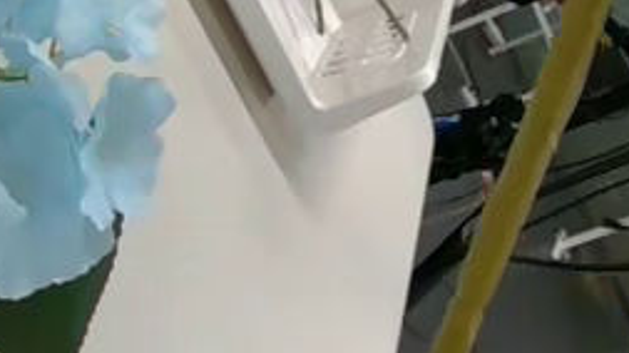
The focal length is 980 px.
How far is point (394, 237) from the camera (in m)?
0.866
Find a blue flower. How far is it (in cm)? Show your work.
Location: (123, 150)
Endpoints: (104, 228), (139, 78)
Apparent span = √((139 - 104)² + (228 - 78)²) = 154 px
Real span ≈ 5.5 cm
Distance from the camera = focal length · real span / apparent span = 980 · 5.5 / 154 = 35.0 cm
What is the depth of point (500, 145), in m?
1.258
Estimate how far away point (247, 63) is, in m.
0.720
